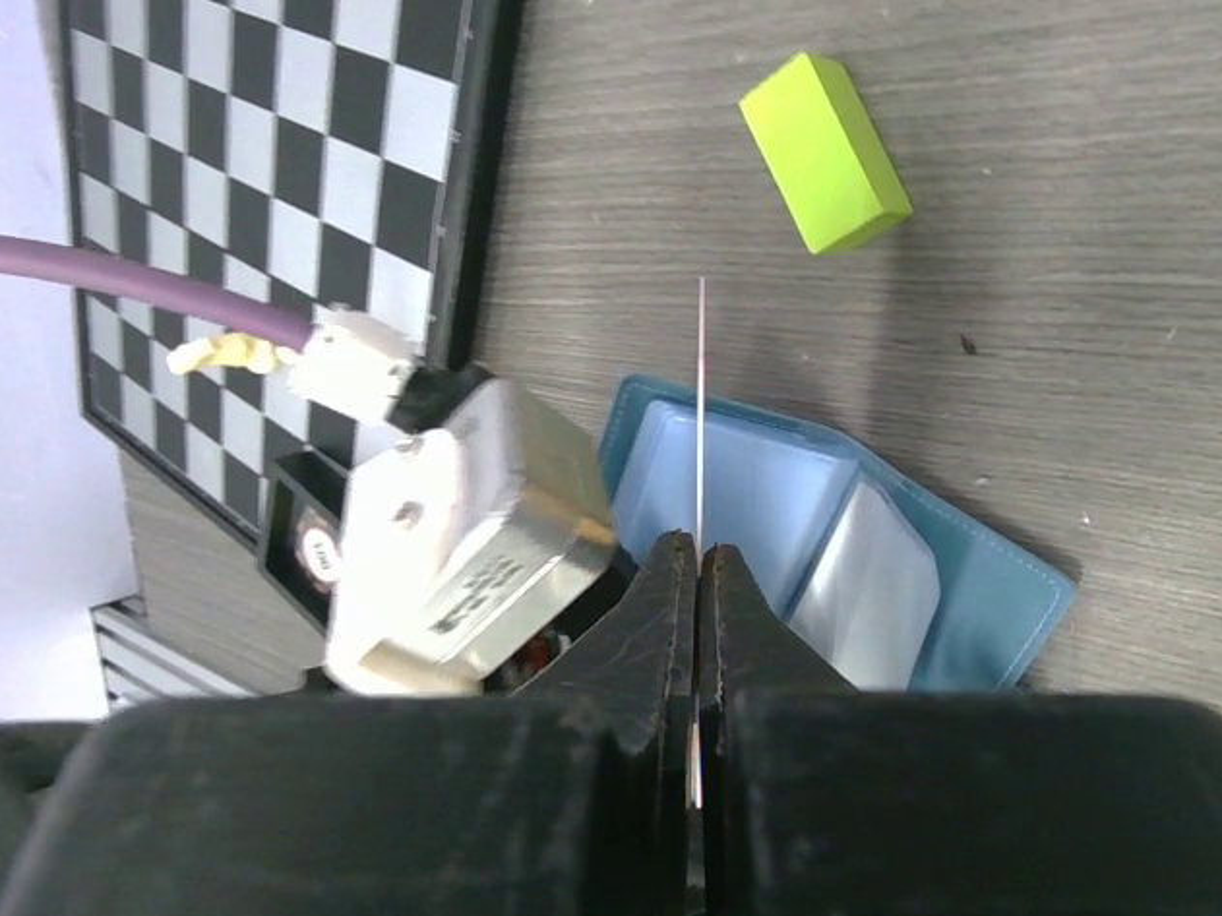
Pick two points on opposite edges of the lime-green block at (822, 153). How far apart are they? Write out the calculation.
True span ≈ 3.2 cm
Opposite edges: (773, 177), (874, 128)
Span in pixels = √((874 − 773)² + (177 − 128)²) = 112 px
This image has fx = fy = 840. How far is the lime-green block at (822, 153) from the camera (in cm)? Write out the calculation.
Distance from the camera = focal length × true span ÷ span in pixels = 840 × 3.2 ÷ 112 = 24.0 cm
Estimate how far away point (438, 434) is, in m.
0.150
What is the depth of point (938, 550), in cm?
25.8
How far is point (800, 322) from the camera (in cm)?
27.4
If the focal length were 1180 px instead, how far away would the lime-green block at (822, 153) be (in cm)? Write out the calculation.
Distance from the camera = focal length × true span ÷ span in pixels = 1180 × 3.2 ÷ 112 = 33.7 cm
